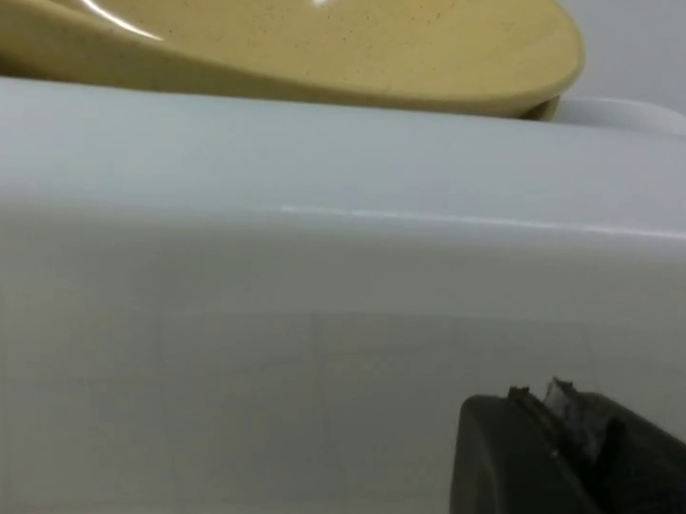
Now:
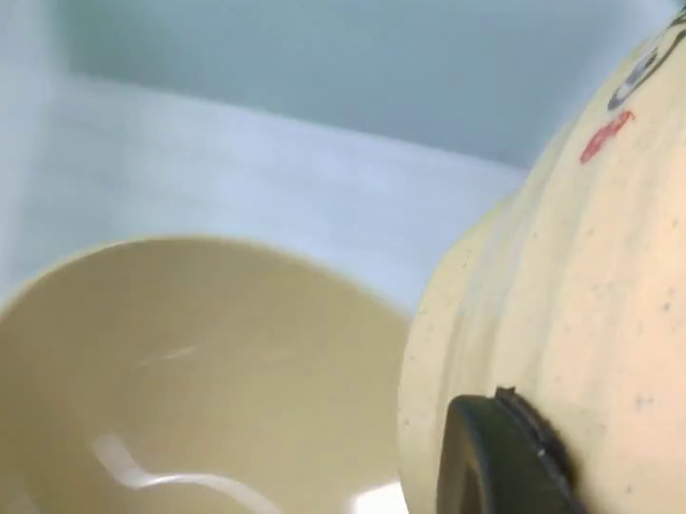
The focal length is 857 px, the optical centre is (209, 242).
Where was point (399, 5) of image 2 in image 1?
out of view
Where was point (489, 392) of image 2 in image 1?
moved
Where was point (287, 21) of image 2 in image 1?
out of view
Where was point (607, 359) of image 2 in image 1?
out of view
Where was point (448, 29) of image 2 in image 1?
out of view
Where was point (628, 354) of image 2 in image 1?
out of view
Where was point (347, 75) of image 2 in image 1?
out of view
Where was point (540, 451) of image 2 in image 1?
on the gripper
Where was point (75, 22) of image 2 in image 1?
out of view
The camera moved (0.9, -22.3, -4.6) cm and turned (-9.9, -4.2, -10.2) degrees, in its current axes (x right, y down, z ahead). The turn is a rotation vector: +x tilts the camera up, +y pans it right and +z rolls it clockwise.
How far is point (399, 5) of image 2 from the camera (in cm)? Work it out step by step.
Match in image 1: out of view, so can't triangulate
Depth by eye ≈ 54.5 cm
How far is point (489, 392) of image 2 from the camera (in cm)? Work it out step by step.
Match in image 1: it moved, so can't triangulate
Depth by eye ≈ 12.2 cm
